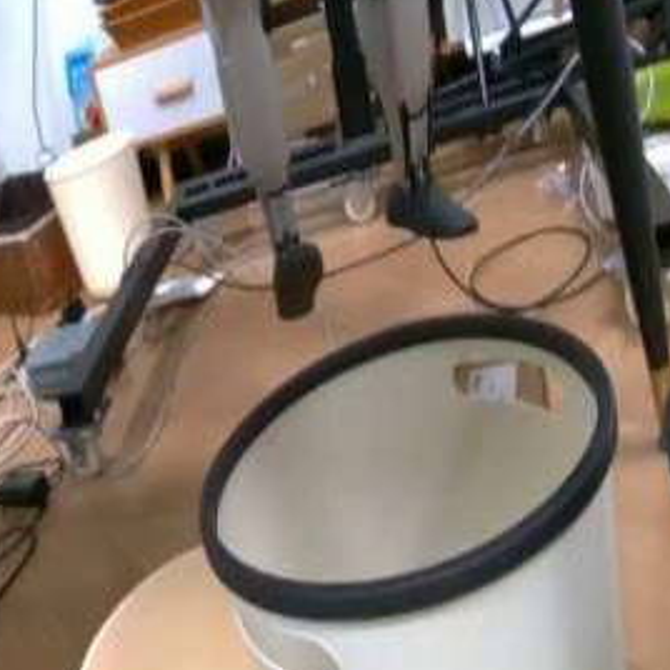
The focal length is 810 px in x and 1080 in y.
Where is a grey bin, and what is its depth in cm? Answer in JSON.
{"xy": [431, 638], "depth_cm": 34.7}
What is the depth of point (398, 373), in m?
0.535
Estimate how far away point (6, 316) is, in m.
2.293
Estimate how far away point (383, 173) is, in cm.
189.7
